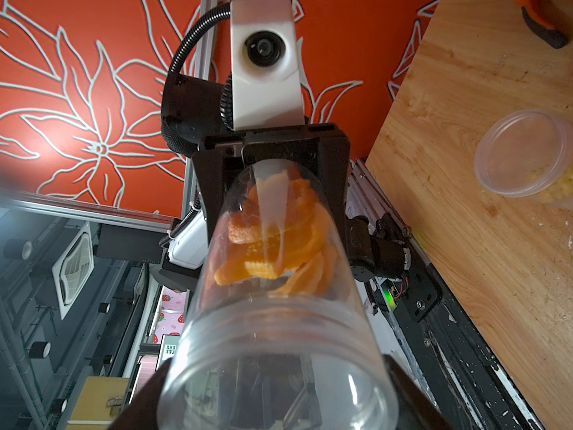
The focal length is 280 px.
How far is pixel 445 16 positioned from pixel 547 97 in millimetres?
275

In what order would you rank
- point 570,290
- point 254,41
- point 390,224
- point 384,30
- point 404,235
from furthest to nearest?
1. point 384,30
2. point 390,224
3. point 404,235
4. point 570,290
5. point 254,41

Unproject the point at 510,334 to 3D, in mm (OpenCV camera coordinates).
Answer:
(254, 126, 330)

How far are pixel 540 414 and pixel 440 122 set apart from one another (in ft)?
1.257

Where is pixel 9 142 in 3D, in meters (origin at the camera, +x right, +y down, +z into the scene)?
(-0.640, -0.157, 0.634)

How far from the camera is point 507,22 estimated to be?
38.9cm

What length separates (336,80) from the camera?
644 mm

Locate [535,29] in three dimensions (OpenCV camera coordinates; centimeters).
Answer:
(29.4, -20.4, 33.8)

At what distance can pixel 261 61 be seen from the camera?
14.5 cm

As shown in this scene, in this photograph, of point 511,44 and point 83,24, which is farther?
point 83,24

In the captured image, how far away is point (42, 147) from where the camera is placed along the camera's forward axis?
0.647m

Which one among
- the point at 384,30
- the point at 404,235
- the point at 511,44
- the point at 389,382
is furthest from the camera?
the point at 384,30

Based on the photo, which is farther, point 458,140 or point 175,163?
point 175,163

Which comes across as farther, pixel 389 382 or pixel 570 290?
pixel 570 290

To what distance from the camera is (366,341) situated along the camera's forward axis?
2.72 inches

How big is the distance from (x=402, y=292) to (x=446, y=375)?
0.131 metres

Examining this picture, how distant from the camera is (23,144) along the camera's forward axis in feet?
2.096

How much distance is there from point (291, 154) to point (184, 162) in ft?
1.939

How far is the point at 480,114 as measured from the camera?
0.411 m

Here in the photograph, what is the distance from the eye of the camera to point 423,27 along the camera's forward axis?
60.2 centimetres

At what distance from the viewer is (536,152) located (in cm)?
22.1

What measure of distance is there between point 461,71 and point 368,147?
1.002 ft

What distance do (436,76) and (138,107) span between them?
612 millimetres
